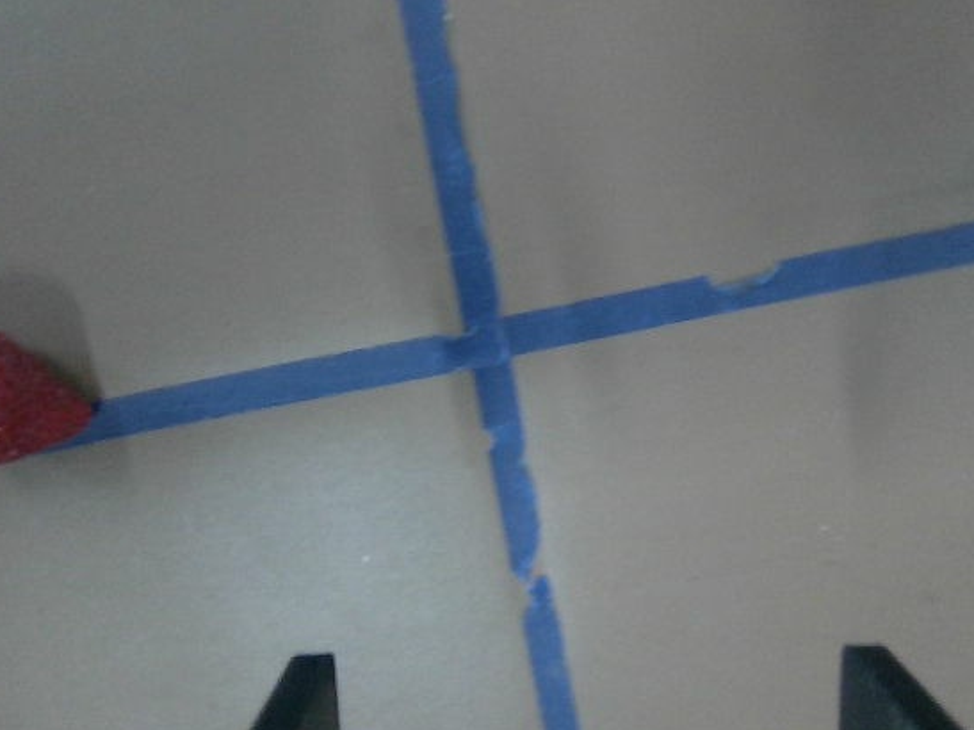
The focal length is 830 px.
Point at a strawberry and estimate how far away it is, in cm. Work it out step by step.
Location: (9, 408)
Edges: (20, 348), (20, 456)
Size in pixels = 456 - 348 = 108 px
Actual size ≈ 2.5 cm
Depth = focal length · actual size / size in pixels = 830 · 2.5 / 108 = 19.2 cm
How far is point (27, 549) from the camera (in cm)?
21.0
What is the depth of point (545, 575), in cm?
21.5
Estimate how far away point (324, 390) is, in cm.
20.0
